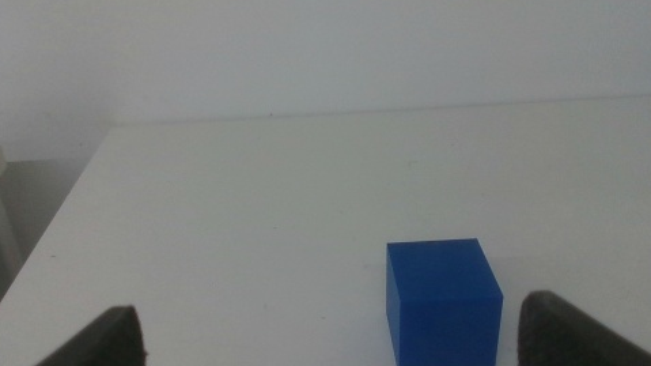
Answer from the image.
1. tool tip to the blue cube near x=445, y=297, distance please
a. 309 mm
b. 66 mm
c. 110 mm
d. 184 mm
d
